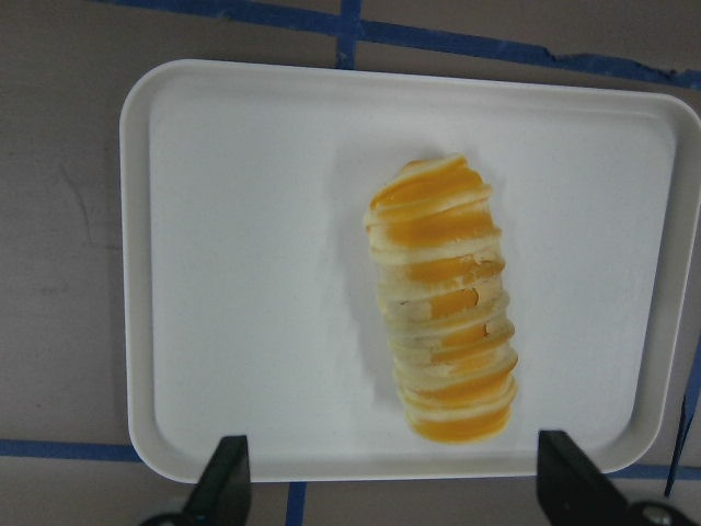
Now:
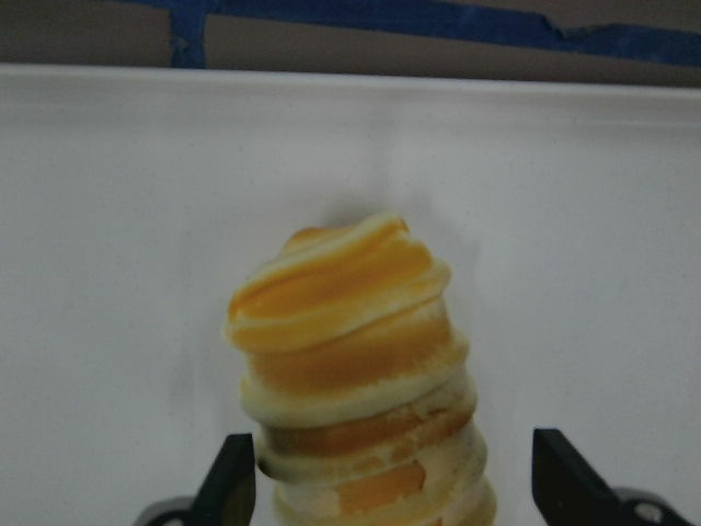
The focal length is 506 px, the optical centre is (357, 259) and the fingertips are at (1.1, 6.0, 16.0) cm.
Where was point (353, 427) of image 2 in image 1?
[441, 264]
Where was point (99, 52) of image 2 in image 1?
[295, 59]
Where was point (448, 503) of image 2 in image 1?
[491, 313]
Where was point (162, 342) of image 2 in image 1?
[316, 233]
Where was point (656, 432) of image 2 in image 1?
[610, 304]
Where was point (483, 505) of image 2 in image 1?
[507, 325]
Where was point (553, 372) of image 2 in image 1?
[547, 260]
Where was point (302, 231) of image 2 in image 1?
[411, 162]
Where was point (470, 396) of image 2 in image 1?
[502, 258]
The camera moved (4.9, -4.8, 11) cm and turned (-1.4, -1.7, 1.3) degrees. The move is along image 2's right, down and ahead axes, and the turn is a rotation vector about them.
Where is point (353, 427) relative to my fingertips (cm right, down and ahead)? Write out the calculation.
Match in image 1: (441, 264)
Lens distortion: small
Without the rotation = (441, 264) rotated by (1.4, 1.7, -1.3) degrees = (456, 250)
Disparity in y = 250 − 427 = -177 px
Pixels from centre = 250 − 259 = -9 px
Depth = (focal length × move down − pixels from centre × move ahead) ÷ disparity = (506 × (-4.8) − (-9) × 11) ÷ (-177) = (-2428.8 − (-99)) ÷ (-177) = -2329.8 ÷ (-177) = 13.2 cm
Right of the camera = (x − centre x) × depth ÷ focal length = (353 − 357) × 13.2 ÷ 506 = -0.1 cm
Down from the camera = (y − centre y) × depth ÷ focal length = (427 − 259) × 13.2 ÷ 506 = 4.4 cm
Offset = (right, down, depth) − fingertips = (-0.1, 4.4, 13.2) − (1.1, 6.0, 16.0) = (-1.2, -1.6, -2.8) cm
Would closing now pinch that exact spot? no
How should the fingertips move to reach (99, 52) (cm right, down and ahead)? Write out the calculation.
Match in image 1: (295, 59)
Lens distortion: small
Without the rotation = (295, 59) rotated by (1.4, 1.7, -1.3) degrees = (305, 47)
Disparity in x = 305 − 99 = 206 px
Pixels from centre = 305 − 357 = -52 px
Depth = (focal length × move right − pixels from centre × move ahead) ÷ disparity = (506 × 4.9 − (-52) × 11) ÷ 206 = (2479.4 − (-572)) ÷ 206 = 3051.4 ÷ 206 = 14.8 cm
Right of the camera = (x − centre x) × depth ÷ focal length = (99 − 357) × 14.8 ÷ 506 = -7.5 cm
Down from the camera = (y − centre y) × depth ÷ focal length = (52 − 259) × 14.8 ÷ 506 = -6.1 cm
Offset = (right, down, depth) − fingertips = (-7.5, -6.1, 14.8) − (1.1, 6.0, 16.0) = (-8.6, -12.1, -1.2) cm
Would closing now pinch that exact spot? no
